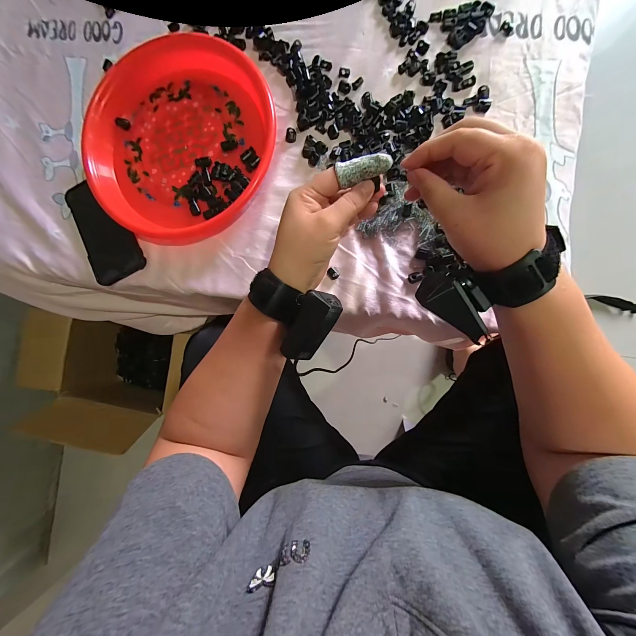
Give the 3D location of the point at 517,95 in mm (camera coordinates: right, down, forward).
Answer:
(234, -261, 315)

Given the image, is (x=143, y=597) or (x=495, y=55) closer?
(x=143, y=597)

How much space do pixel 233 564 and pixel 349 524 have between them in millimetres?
95

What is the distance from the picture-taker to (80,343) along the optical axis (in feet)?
2.359

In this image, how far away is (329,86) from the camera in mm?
336

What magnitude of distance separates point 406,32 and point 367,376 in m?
0.706

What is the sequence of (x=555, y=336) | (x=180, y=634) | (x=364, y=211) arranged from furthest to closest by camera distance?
(x=364, y=211)
(x=555, y=336)
(x=180, y=634)

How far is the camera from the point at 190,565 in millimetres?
174

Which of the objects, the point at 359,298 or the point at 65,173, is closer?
the point at 359,298

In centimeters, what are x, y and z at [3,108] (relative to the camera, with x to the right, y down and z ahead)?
(-46.4, -31.0, 39.6)

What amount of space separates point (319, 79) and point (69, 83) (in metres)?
0.365

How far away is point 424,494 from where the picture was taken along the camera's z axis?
0.828 feet

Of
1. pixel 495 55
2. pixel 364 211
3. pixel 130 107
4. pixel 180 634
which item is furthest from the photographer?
pixel 130 107

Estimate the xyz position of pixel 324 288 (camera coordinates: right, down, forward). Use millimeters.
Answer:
(8, -37, 341)

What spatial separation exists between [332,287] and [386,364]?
1.712 feet

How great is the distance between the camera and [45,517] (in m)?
0.838

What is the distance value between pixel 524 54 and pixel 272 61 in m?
0.304

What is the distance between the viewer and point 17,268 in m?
0.385

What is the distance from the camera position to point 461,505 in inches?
9.37

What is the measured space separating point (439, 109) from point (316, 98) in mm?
150

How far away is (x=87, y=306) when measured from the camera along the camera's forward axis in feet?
1.565

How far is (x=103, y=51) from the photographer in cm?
38.1

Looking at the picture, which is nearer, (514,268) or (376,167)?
(514,268)
